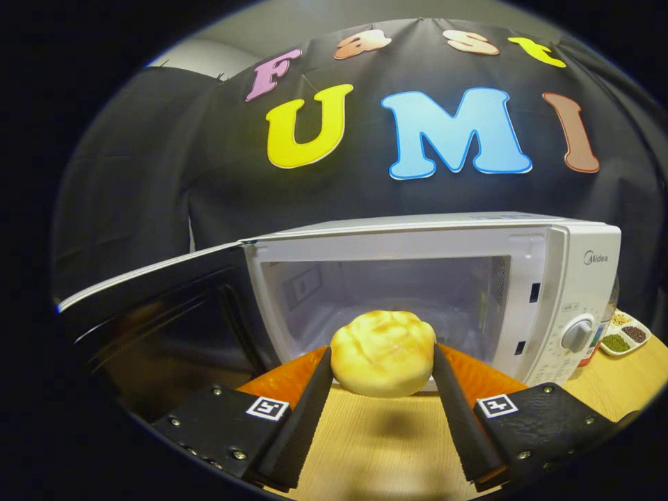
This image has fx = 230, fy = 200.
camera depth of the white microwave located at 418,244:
17 cm.
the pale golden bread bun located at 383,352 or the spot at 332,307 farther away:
The spot at 332,307.
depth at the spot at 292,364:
12 cm.
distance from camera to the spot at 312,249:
21 cm.
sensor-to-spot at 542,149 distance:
30 cm.
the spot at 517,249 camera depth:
14 cm.
